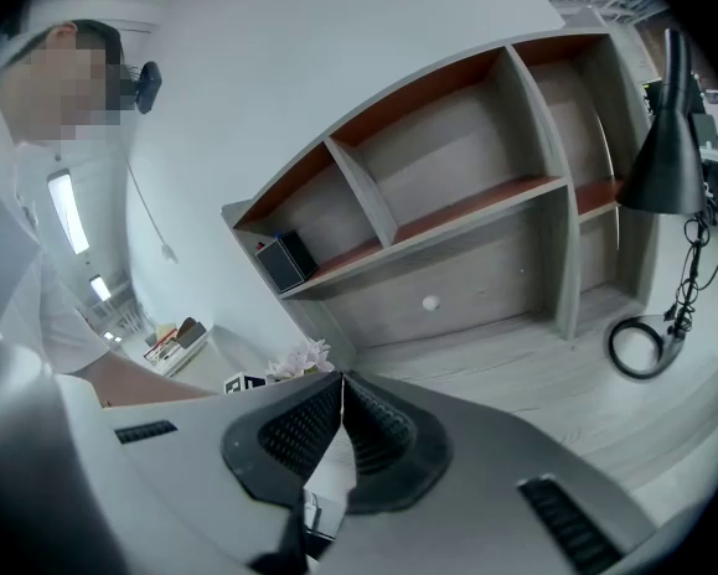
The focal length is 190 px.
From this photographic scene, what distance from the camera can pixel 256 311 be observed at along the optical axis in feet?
2.830

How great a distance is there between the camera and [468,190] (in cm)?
33.6

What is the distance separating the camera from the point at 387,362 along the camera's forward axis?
558mm

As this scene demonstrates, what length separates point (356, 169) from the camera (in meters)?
0.297

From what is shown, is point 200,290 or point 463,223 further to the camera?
point 200,290

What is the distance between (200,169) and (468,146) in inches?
35.45

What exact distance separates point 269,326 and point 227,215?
64.8 cm

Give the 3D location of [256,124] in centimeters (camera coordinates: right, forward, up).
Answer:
(-29.2, 39.0, 47.3)

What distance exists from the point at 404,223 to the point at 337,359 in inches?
17.67

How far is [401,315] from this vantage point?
0.556 meters

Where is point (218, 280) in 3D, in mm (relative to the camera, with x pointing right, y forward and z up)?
(-746, 853, 33)

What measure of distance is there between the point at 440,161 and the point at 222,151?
682 millimetres

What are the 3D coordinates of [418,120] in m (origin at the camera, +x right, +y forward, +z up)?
(0.123, 0.291, 0.330)

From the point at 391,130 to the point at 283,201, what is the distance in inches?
12.44

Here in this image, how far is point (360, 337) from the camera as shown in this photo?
2.135 ft

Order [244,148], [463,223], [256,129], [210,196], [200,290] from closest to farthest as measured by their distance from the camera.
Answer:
[463,223], [256,129], [244,148], [210,196], [200,290]

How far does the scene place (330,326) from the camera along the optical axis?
0.600 meters

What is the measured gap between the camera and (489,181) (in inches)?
12.33

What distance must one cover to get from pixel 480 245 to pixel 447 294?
151 millimetres

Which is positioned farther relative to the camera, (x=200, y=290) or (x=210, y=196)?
(x=200, y=290)

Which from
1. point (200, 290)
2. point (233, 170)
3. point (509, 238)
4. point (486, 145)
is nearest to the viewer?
point (486, 145)

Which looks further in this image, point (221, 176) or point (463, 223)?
point (221, 176)

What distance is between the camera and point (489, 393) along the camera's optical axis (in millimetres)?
327
